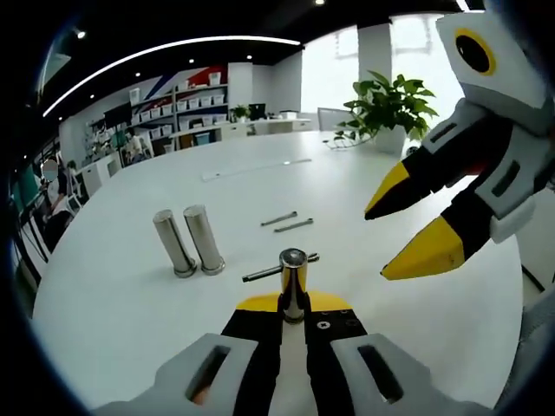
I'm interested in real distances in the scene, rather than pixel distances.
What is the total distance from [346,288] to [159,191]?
0.403 metres

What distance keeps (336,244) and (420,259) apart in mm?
125

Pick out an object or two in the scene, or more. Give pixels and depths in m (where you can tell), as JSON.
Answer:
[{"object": "upright metal pin", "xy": [294, 279], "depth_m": 0.089}, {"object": "potted plant", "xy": [381, 107], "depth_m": 0.558}, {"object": "cotter pin", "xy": [270, 271]}]

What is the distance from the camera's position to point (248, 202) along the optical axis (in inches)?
11.03

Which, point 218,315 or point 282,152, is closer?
point 218,315

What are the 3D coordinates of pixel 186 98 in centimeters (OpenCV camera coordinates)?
(-274.2, -304.4, 361.9)

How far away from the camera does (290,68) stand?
3712 millimetres

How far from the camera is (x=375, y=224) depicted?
0.226m

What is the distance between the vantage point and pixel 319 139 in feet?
2.784

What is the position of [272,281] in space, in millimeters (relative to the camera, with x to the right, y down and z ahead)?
(-14, 60, 154)

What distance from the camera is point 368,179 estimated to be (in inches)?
14.52

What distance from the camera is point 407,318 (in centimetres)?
11.0

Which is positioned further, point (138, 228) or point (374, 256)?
point (138, 228)

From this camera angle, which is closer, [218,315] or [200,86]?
[218,315]

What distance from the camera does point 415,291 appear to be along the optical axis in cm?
13.1

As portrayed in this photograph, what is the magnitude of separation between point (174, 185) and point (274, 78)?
5.674 metres

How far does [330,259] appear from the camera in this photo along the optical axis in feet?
0.577

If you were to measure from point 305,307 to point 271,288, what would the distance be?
64 mm
